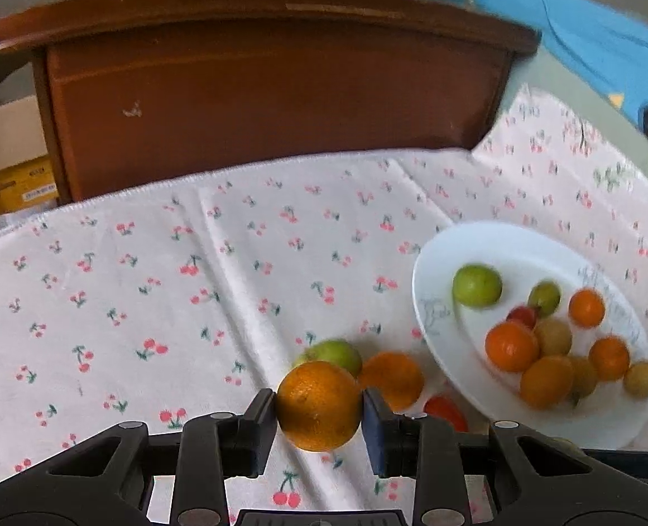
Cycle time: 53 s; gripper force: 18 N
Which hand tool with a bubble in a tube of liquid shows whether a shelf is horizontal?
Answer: A spirit level
which is deeper the spot at (485, 212) or the white plate at (438, 303)
Answer: The spot at (485, 212)
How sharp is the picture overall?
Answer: A bit soft and grainy
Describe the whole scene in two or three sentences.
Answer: A black gripper reaches over a white cloth printed with small red cherries, with an orange at its jaws and more fruit just behind. To the right, a white oval plate holds a mix of green, orange and brownish fruits. A brown wooden panel with a curved top stands at the back, with a yellow box to its left and something blue in the top right corner.
Which one is farther, camera-wise: the spot at (505, 401) or the brown wooden headboard at (266, 91)?
Answer: The brown wooden headboard at (266, 91)
Give me the depth of the spot at (358, 284). A rough figure will do.
Answer: 27 cm
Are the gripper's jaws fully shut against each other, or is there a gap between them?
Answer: There's a gap between them
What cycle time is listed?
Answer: The listed cycle time is 53 s.
